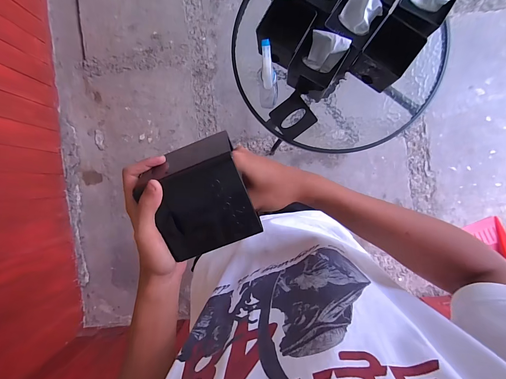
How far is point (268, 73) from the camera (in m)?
0.638
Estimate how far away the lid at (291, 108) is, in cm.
75.3
